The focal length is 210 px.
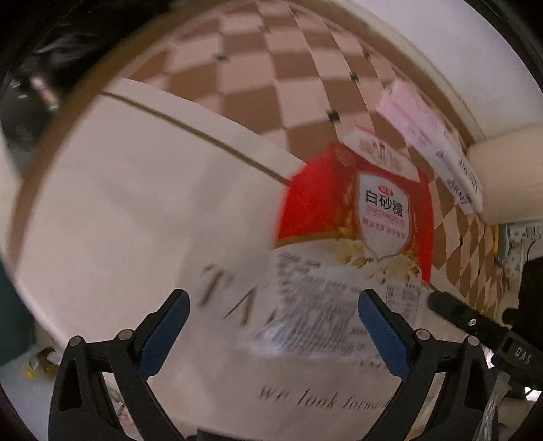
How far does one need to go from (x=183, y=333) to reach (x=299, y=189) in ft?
0.447

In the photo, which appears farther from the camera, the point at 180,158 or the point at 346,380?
the point at 346,380

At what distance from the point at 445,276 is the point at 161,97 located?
1.197 feet

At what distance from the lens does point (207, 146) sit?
137 mm

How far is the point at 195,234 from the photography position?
132mm

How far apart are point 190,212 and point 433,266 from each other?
0.845 feet

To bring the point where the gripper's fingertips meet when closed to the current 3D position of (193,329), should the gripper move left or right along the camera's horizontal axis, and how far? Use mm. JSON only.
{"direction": "left", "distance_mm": 56}

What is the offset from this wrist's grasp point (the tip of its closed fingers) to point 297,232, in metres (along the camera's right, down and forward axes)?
(0.018, -0.033, 0.017)

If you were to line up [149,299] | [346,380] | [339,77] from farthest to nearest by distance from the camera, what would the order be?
[339,77]
[346,380]
[149,299]

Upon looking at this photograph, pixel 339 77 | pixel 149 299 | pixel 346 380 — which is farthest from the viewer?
pixel 339 77

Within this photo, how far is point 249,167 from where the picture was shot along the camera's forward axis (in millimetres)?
145

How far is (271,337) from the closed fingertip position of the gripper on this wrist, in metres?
0.047

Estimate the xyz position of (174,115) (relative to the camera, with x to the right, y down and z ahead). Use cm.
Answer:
(-7.7, -9.0, 13.1)

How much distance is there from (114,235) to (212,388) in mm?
141

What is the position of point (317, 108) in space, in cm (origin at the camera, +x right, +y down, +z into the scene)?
(4.1, -11.1, 16.3)

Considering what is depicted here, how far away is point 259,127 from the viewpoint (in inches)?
5.82

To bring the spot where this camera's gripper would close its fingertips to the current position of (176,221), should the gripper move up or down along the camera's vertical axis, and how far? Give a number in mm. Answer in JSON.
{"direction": "up", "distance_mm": 40}

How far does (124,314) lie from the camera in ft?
0.374

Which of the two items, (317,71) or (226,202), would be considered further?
(317,71)

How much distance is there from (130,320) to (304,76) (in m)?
0.262

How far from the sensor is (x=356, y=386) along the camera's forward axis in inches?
6.09

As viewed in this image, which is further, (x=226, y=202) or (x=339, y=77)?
(x=339, y=77)

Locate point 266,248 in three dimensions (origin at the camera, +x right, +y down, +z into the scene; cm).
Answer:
(-0.4, 1.3, 14.5)

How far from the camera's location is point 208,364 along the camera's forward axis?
0.418ft

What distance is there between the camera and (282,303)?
0.145 metres

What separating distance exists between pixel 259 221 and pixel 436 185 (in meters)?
0.231

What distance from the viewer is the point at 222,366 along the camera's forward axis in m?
0.130
